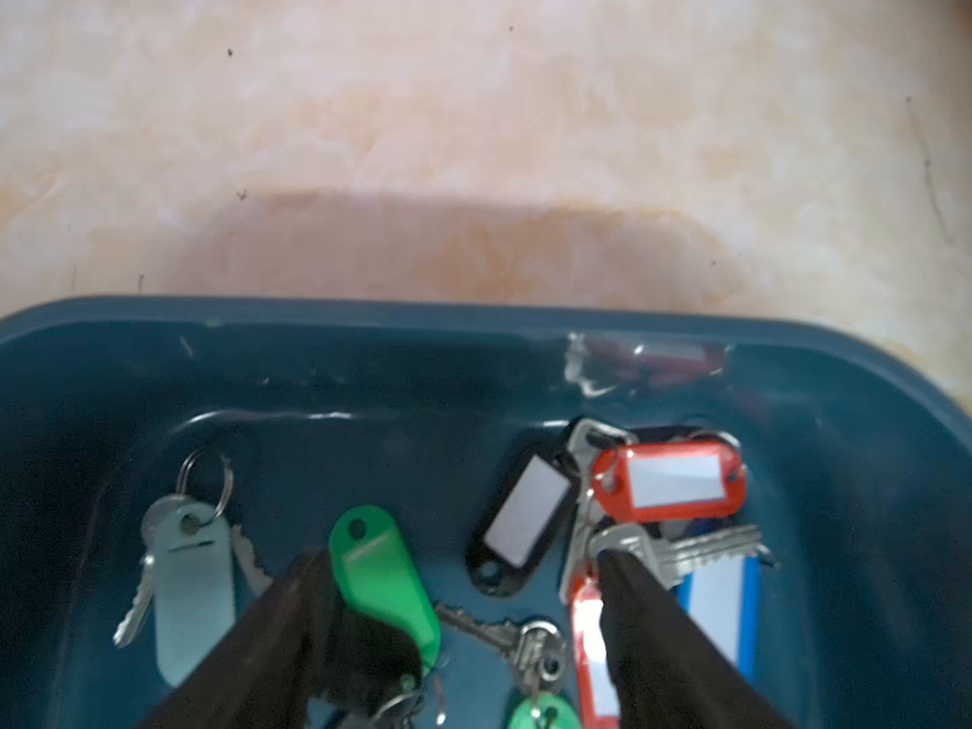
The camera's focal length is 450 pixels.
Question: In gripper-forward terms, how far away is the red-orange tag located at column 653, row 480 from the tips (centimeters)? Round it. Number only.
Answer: 5

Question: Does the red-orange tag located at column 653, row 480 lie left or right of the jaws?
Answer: right

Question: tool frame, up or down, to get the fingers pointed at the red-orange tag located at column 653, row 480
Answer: down

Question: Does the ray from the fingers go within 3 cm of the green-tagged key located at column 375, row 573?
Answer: No.

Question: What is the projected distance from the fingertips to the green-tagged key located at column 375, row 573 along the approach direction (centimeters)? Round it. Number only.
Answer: 3

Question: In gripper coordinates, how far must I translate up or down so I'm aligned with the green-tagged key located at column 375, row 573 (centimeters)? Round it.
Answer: down 4

